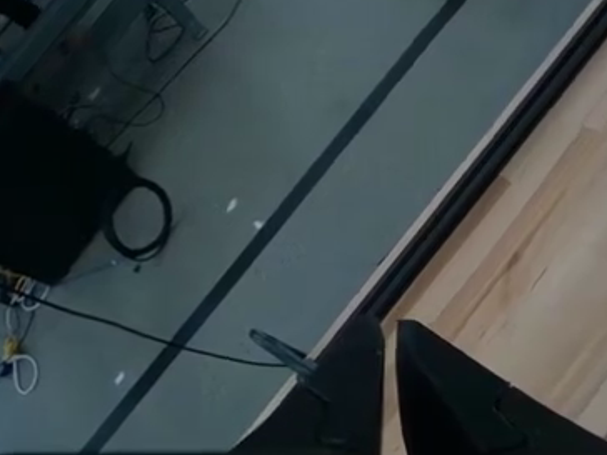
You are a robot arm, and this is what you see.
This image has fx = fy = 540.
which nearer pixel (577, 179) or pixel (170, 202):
pixel (577, 179)
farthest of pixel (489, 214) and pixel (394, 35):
pixel (394, 35)
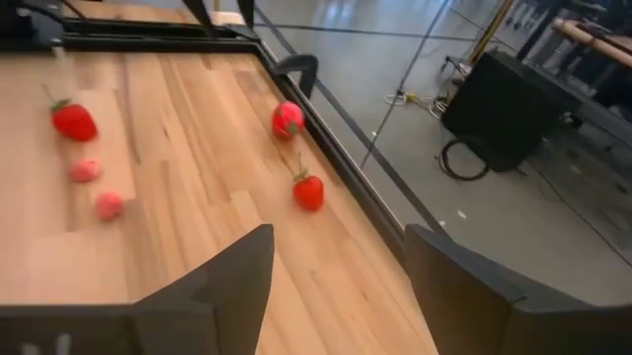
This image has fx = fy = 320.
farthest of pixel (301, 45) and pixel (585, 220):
pixel (301, 45)
